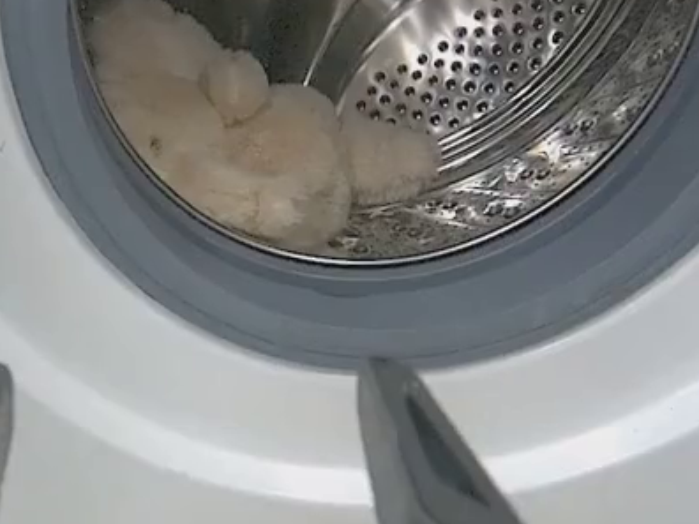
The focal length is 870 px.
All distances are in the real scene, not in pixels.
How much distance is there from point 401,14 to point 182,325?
40.9 cm

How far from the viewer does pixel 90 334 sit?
43.3 cm

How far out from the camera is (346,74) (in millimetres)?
764

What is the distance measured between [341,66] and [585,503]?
0.427 metres

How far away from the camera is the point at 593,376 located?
0.469 metres

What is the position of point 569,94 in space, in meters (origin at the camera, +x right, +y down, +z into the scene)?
(0.178, -0.140, 0.778)

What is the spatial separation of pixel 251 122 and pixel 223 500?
0.244m

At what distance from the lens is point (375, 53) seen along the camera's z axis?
0.760 metres

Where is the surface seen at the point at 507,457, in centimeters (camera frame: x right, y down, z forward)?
(8.3, 10.8, 48.6)

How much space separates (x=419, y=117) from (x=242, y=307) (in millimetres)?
399

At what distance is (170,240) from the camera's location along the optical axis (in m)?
0.434

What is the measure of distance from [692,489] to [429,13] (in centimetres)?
43.7

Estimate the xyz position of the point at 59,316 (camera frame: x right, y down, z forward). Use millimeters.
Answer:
(-150, 28, 425)

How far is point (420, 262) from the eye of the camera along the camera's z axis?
0.515 metres

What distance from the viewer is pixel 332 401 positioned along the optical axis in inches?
18.33

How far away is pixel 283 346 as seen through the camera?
447 millimetres

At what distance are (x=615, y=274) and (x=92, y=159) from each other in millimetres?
252

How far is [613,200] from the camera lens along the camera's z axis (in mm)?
465
